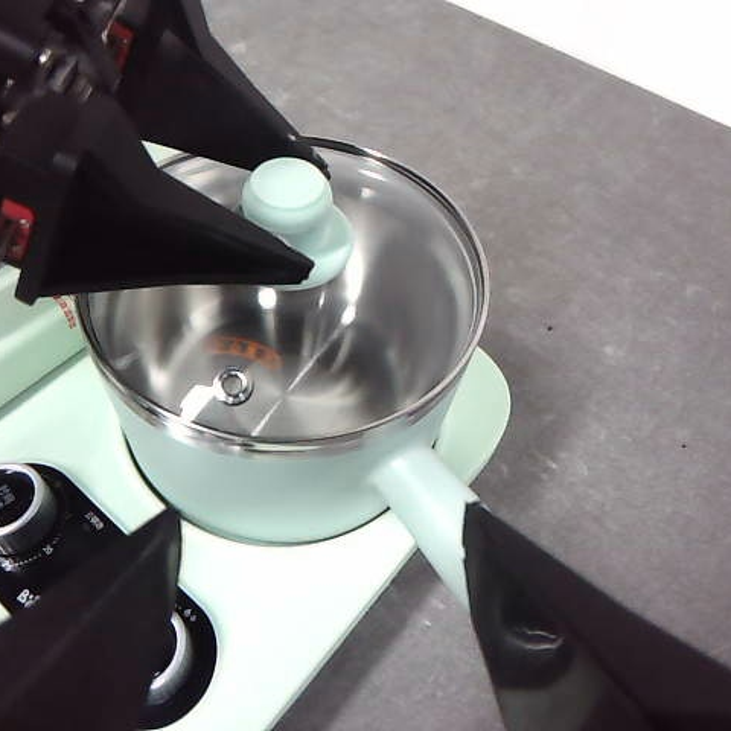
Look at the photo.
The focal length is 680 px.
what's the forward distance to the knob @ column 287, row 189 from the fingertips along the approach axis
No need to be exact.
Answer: Roughly 0.13 m.
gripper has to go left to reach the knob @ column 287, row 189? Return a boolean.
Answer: True
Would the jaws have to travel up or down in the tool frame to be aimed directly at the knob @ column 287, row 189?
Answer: Up.
